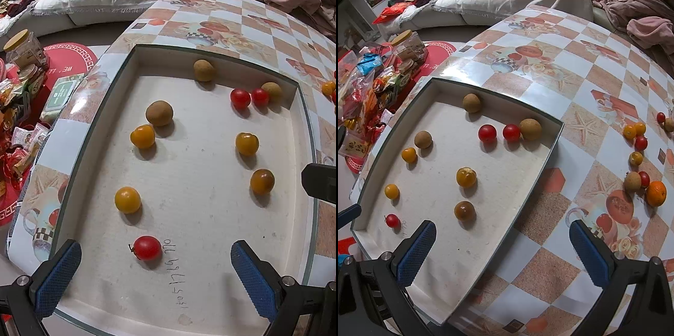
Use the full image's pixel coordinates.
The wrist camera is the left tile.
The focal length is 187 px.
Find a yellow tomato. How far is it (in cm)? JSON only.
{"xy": [142, 136], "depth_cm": 15.6}
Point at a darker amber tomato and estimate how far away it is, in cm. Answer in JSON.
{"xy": [262, 181], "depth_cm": 13.8}
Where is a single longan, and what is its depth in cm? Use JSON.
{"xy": [204, 70], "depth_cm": 17.2}
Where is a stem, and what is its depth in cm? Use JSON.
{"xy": [132, 249], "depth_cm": 13.9}
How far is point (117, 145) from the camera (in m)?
0.18
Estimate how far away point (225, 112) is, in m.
0.18
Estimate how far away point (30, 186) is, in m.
0.18
